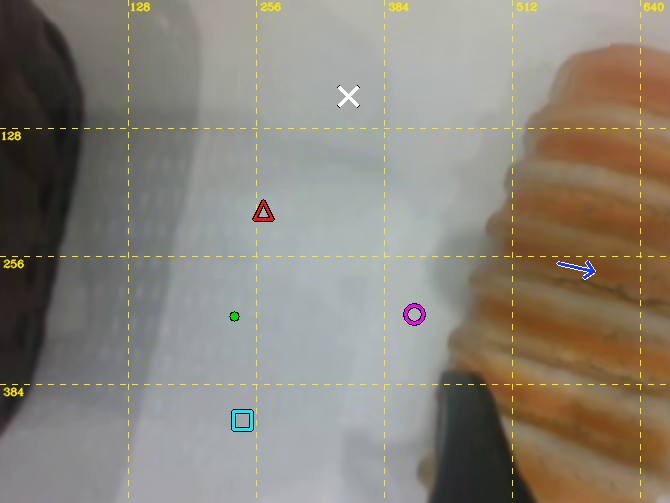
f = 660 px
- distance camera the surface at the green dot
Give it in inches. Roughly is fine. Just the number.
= 9
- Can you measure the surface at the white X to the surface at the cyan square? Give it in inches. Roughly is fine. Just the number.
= 4
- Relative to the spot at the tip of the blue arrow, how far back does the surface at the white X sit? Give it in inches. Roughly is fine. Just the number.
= 2
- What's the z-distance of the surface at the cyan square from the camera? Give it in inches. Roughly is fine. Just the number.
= 8
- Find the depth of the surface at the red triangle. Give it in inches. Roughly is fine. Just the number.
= 9
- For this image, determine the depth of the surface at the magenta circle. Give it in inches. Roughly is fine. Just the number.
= 8
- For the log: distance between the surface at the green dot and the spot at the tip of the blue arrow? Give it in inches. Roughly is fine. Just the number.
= 4
